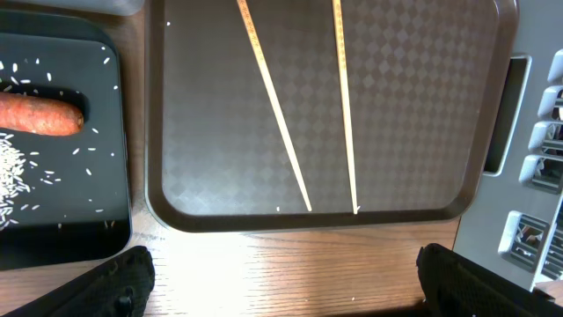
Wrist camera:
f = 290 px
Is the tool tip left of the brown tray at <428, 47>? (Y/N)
Y

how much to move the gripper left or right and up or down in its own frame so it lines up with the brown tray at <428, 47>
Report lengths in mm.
166 mm right; 43 mm up

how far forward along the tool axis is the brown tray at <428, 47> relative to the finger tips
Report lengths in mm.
278 mm

